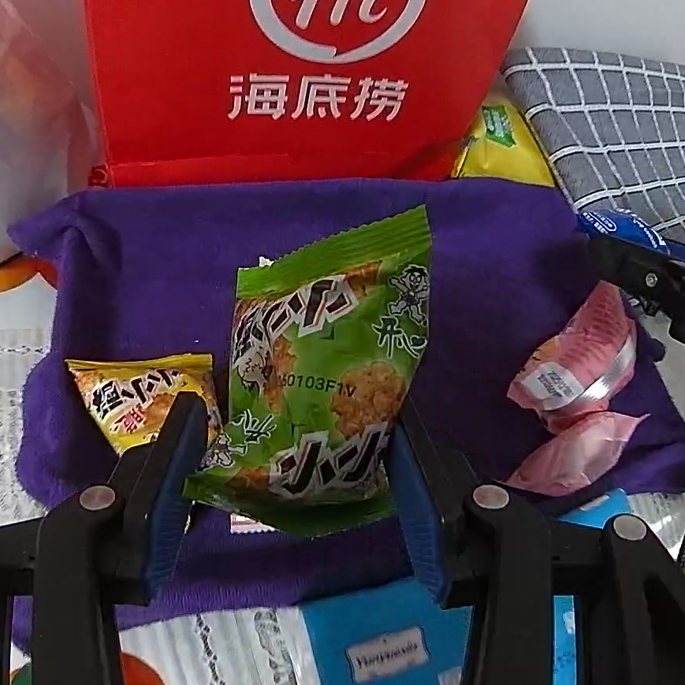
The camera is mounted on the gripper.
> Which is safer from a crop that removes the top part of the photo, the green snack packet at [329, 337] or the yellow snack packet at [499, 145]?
the green snack packet
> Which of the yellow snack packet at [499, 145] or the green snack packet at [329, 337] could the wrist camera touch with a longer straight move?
the yellow snack packet
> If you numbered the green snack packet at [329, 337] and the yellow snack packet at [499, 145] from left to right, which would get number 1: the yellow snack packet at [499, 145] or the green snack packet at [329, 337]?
the green snack packet
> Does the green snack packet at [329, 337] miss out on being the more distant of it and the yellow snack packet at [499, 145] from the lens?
yes
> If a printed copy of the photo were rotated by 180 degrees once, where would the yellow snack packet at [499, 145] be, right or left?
left
